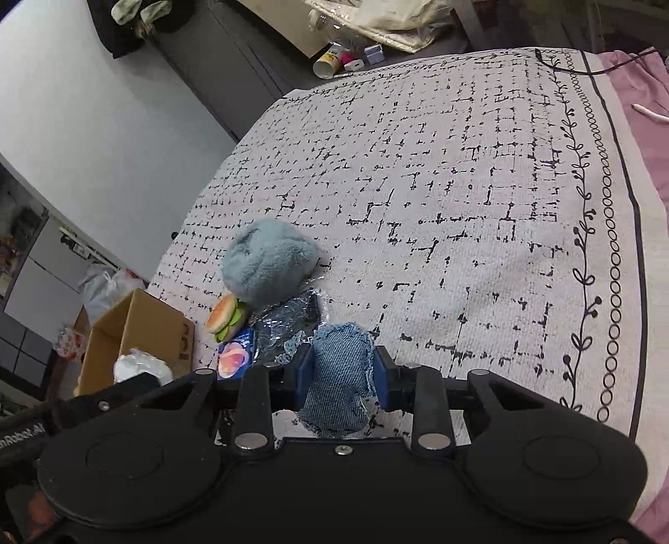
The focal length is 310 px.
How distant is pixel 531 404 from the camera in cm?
6.8

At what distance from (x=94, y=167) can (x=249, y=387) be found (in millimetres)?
1477

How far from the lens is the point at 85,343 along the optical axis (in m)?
1.651

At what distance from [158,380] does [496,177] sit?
0.976 ft

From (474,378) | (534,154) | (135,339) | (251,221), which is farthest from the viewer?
(251,221)

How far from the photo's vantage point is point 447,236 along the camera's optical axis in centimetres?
24.1

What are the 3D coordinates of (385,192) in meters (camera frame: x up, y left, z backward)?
(0.086, -0.043, -0.310)

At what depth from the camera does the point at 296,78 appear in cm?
70.5

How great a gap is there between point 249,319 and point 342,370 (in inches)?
7.43

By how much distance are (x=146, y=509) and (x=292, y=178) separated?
433 millimetres

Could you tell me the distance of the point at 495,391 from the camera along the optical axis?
0.079 m

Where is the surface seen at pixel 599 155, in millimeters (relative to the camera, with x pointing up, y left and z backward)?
(115, -243, -204)

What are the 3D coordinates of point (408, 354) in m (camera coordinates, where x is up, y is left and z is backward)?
(-0.054, -0.045, -0.210)

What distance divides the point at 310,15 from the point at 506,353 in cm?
92.6

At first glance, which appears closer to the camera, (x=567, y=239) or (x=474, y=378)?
(x=474, y=378)

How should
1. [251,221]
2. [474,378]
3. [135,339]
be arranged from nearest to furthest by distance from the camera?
[474,378]
[135,339]
[251,221]

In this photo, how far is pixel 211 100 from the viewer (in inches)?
53.24

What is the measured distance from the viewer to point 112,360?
35.0cm

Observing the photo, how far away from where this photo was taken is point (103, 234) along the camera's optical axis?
106.9 centimetres

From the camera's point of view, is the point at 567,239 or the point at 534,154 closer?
the point at 567,239

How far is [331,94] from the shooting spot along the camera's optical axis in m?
0.526

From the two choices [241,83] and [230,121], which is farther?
[230,121]

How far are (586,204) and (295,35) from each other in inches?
31.85
